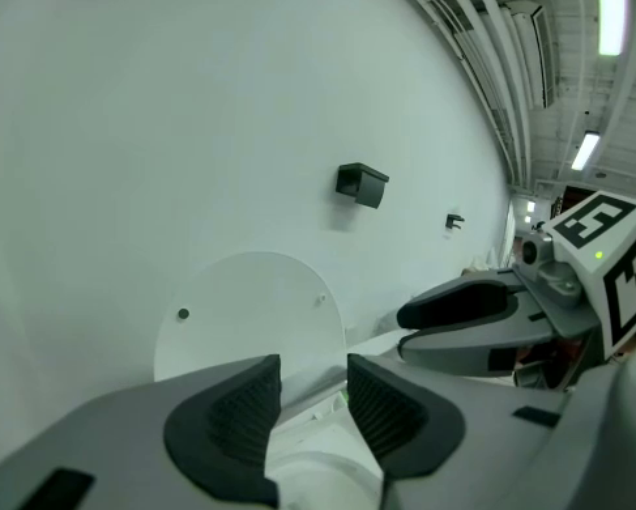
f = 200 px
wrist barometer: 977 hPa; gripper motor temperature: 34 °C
(1) What depth would a depth sensor at the camera report for the point at <422, 196>?
Solution: about 105.9 cm
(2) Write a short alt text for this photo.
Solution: A robot gripper's view of a plain wall with small fixtures mounted on it and a second gripper to the right.
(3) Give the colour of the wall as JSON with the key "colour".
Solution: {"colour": "white"}
(4) I'm trying to figure out if the point located at <242, 319> or the black bracket located at <362, 182> is closer to the camera. Which?
Solution: the point located at <242, 319>
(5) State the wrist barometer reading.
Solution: 977 hPa
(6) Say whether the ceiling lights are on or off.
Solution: on
